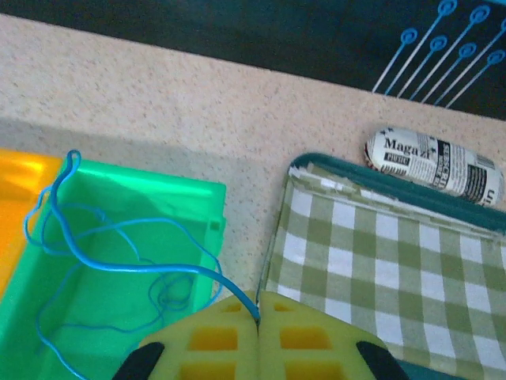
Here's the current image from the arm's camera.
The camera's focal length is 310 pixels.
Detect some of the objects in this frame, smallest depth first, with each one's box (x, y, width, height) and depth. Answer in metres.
orange plastic bin: [0, 148, 62, 152]; 0.235 m
green plastic bin: [0, 161, 226, 219]; 0.254 m
checkered cloth basket: [261, 165, 245, 214]; 0.301 m

